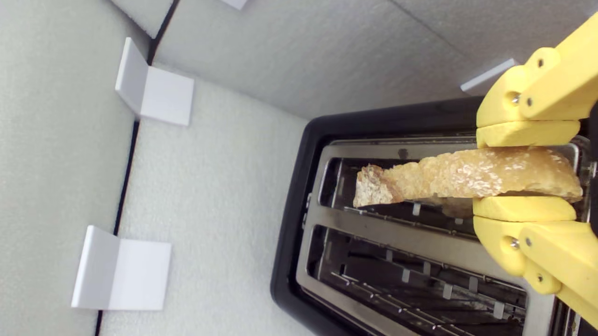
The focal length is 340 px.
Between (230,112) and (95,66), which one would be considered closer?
(95,66)

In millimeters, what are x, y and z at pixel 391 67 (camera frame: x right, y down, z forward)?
(136, -144, 463)

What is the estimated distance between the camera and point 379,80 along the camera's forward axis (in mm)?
488

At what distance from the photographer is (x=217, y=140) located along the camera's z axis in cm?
49.9

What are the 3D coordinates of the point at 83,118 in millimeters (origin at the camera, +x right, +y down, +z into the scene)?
(-203, -57, 347)

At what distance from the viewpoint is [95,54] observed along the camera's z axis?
36.8cm

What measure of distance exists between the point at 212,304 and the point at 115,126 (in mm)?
239

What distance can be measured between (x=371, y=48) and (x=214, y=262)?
1.091 ft

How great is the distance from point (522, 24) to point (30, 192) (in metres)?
0.505

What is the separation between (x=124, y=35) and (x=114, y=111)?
9.5 cm

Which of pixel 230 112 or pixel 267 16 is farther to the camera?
pixel 230 112

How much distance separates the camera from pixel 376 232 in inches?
14.10

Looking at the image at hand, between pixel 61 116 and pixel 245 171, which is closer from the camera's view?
pixel 61 116

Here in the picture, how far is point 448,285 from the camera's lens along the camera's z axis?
0.334 meters

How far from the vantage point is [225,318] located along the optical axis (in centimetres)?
43.3

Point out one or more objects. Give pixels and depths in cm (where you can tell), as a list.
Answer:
- bread [448, 177]
- toaster [299, 186]: 46.9 cm

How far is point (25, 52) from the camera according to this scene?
0.946 ft

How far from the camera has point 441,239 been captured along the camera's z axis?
29.7 cm
